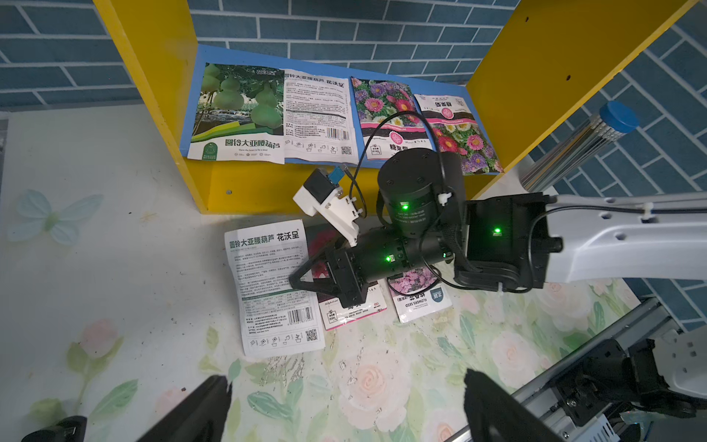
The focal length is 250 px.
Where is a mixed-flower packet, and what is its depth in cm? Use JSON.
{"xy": [457, 134], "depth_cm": 43.6}
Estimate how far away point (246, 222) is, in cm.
43.1
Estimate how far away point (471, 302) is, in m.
0.47
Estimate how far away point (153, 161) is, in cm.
44.1
